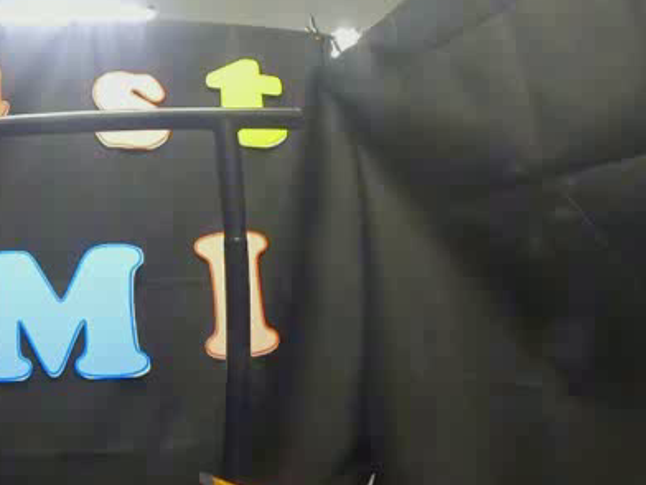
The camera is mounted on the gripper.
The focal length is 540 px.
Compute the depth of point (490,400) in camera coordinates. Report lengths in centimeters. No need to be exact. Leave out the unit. 78
